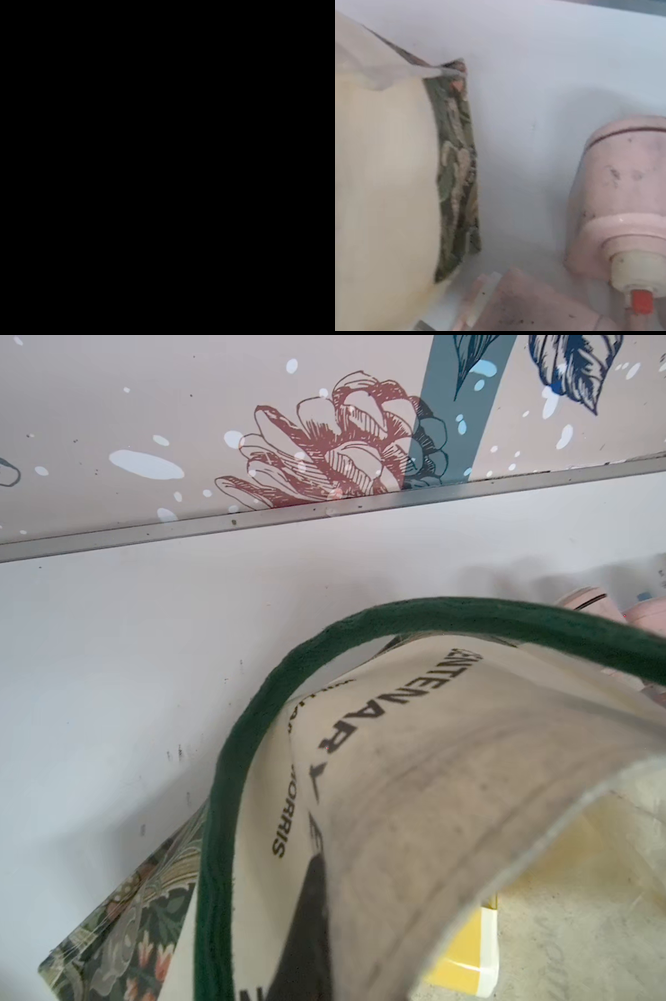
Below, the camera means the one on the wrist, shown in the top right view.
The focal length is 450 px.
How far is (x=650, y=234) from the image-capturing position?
264 mm

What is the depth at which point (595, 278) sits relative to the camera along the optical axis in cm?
31.4

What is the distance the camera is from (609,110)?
0.405m

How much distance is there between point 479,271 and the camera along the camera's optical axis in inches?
12.95

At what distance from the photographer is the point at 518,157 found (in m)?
0.379

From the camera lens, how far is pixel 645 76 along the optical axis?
42.2 cm

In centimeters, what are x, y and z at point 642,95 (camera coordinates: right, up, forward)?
(9.8, 5.0, 41.4)

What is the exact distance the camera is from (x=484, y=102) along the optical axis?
0.405 meters

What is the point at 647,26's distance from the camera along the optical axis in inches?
17.72

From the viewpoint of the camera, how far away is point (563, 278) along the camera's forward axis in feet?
1.086
